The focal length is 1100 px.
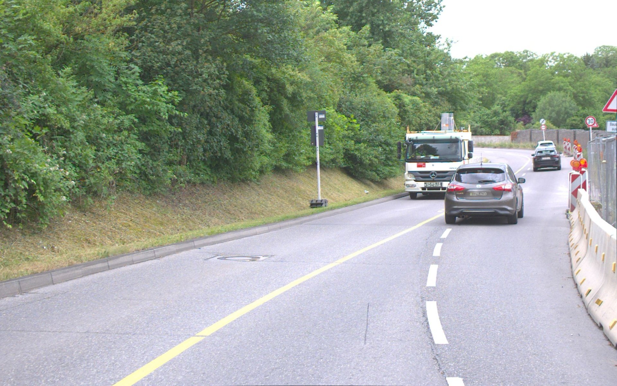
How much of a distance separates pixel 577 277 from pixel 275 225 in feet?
34.4

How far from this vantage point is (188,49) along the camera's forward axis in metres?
25.3

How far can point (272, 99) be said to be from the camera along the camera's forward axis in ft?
115

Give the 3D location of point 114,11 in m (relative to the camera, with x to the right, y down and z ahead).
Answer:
(-3.94, -3.61, 22.58)

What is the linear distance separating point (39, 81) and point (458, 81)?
41588 millimetres

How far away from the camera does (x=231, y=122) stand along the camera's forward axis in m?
28.6

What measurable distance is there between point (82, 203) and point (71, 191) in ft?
5.47

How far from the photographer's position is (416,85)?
59.8 metres

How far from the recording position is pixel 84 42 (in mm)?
23306

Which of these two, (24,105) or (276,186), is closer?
(24,105)

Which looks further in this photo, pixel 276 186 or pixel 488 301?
pixel 276 186

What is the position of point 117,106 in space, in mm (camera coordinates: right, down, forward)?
(-4106, -1781, 23904)

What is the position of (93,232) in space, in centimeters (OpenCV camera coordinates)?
(-381, 77, 1967)

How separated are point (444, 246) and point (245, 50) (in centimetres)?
1138

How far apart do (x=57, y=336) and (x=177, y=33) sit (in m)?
16.6

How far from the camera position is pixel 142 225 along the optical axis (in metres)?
21.9

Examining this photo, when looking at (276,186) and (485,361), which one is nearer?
(485,361)

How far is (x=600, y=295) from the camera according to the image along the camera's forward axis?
1174 cm

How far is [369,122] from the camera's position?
153 feet

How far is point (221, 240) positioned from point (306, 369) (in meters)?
12.6

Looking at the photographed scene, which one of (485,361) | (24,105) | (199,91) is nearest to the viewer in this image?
(485,361)

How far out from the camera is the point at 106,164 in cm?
2222

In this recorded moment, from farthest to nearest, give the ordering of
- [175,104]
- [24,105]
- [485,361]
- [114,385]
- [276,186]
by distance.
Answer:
1. [276,186]
2. [175,104]
3. [24,105]
4. [485,361]
5. [114,385]
